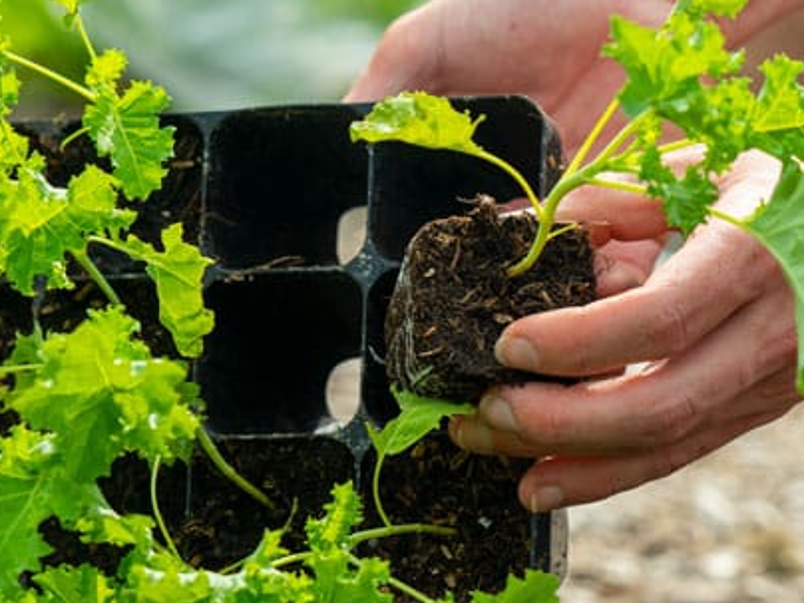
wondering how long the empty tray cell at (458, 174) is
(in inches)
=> 3 in.
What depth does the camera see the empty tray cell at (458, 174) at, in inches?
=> 39 in.
